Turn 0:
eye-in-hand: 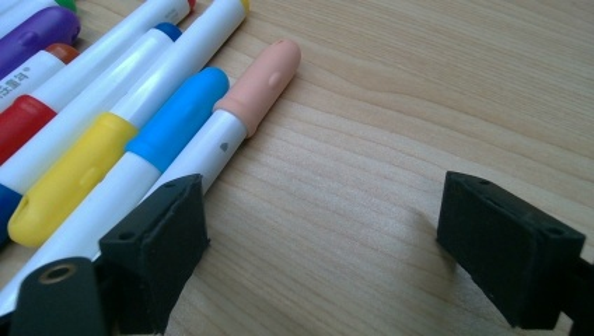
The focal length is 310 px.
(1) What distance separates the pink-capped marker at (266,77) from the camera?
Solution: around 117mm
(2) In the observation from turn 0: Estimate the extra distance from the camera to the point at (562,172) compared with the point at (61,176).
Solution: around 27mm
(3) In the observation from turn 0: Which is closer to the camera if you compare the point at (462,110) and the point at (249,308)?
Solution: the point at (249,308)
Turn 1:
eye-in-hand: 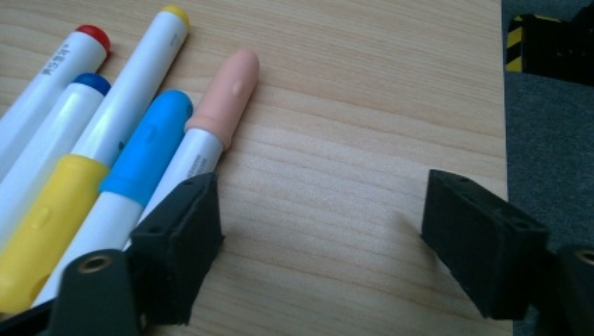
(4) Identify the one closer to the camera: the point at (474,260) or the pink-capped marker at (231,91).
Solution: the point at (474,260)
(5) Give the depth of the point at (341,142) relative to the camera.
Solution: around 125mm
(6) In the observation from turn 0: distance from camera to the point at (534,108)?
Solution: around 128mm
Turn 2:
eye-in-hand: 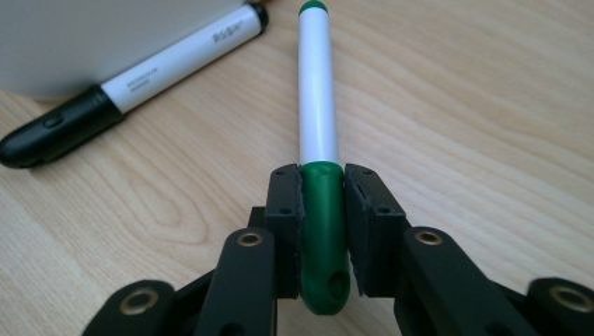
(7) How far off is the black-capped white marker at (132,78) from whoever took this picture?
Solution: around 132mm
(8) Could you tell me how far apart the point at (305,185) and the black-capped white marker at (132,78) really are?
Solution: around 95mm
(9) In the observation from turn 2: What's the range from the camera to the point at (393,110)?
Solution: around 145mm
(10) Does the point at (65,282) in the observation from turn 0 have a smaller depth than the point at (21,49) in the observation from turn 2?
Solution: yes
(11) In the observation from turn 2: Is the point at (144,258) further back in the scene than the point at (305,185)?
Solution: yes
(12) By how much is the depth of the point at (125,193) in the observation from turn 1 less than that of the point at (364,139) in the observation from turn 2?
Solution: 43mm
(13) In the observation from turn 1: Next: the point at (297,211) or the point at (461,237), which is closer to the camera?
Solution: the point at (461,237)
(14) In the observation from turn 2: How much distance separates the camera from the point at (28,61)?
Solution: around 112mm
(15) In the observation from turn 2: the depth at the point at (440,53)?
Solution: around 162mm
